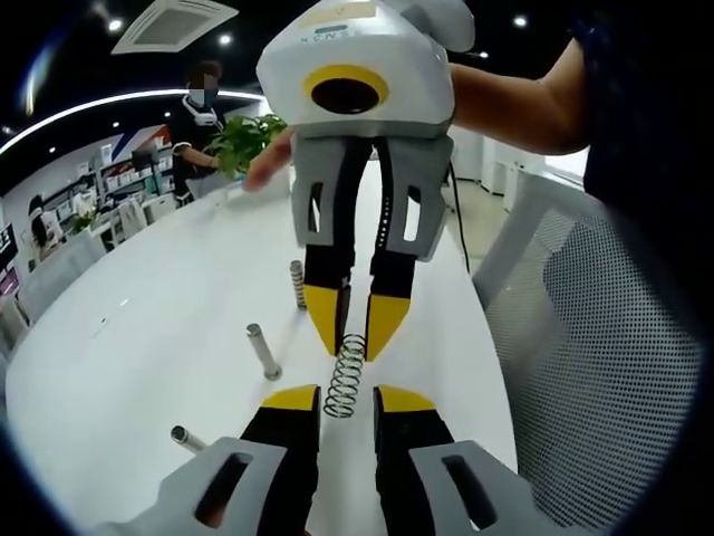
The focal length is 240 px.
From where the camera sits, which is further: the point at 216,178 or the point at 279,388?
the point at 216,178

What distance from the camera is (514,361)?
0.673 ft

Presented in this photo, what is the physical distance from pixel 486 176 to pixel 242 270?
4999 millimetres

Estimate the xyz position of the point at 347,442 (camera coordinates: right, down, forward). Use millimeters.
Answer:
(-4, 116, 136)

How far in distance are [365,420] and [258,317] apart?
16.7 cm

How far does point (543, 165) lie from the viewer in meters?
2.58

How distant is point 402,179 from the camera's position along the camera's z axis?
0.11 meters

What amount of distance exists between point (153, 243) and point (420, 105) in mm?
800

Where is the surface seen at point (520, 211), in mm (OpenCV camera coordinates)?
(205, -80, 231)

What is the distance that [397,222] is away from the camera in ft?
0.37

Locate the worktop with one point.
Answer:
(135, 336)

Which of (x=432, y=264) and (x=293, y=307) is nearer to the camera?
(x=293, y=307)

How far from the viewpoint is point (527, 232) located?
0.734ft

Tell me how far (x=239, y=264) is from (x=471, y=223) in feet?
9.64

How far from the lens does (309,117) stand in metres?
0.09

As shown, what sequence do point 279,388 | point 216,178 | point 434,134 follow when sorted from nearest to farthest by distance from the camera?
point 434,134, point 279,388, point 216,178

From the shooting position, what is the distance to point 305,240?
0.12 meters

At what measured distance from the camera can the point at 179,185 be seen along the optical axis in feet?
3.45
